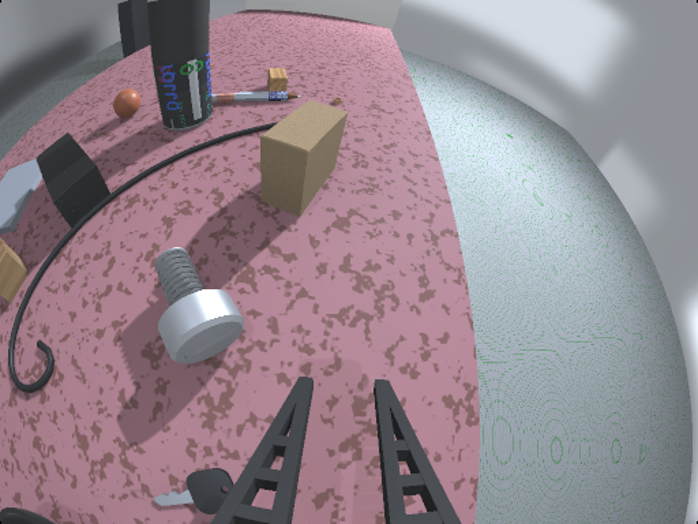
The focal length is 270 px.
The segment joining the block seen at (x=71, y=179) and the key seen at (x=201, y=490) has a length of 20.7 cm.
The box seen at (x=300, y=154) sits 13.3 cm from the camera.
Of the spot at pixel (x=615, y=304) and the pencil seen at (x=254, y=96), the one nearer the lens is the pencil seen at (x=254, y=96).
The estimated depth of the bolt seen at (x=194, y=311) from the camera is 9.0 cm.
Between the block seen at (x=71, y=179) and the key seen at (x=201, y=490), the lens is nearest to the key.
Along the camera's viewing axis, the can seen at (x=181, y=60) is 14.4 cm out.
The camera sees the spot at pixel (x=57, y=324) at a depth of 9.3 cm.
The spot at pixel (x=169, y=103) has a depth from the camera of 17.1 cm.
